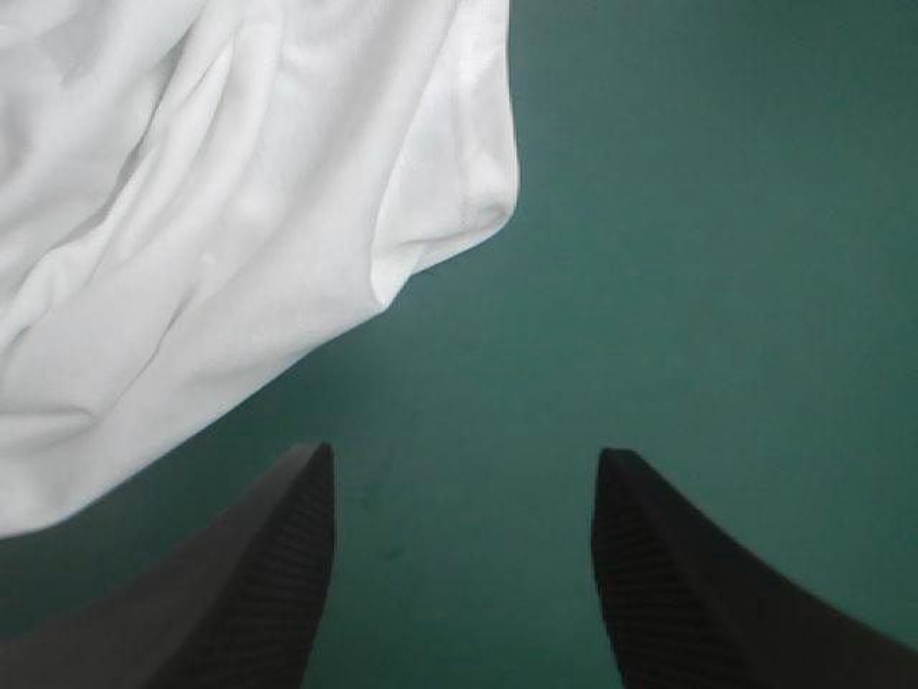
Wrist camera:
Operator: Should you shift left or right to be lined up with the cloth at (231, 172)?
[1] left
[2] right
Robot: [1] left
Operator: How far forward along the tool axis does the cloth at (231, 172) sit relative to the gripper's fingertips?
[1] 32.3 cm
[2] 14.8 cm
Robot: [2] 14.8 cm
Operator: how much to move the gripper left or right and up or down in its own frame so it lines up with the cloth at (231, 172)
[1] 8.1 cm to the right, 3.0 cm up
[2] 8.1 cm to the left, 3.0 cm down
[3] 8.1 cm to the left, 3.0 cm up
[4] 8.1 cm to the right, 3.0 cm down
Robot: [3] 8.1 cm to the left, 3.0 cm up
